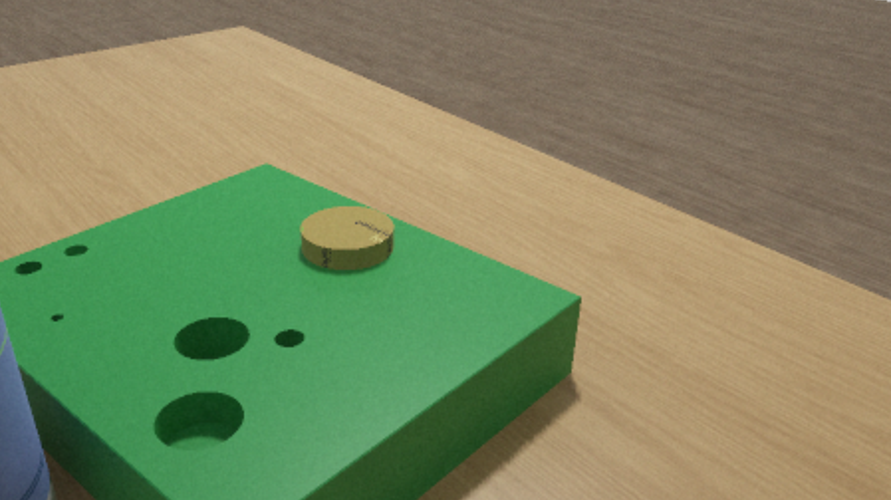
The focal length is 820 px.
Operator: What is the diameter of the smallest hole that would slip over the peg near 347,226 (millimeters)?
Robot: 39 mm
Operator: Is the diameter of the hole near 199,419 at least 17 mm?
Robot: Yes
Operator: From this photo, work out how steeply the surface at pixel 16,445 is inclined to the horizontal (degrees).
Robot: 90 degrees
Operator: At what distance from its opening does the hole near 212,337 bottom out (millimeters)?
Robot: 17 mm
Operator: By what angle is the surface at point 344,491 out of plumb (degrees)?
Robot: 0 degrees
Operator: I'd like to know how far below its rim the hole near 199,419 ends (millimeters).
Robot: 13 mm
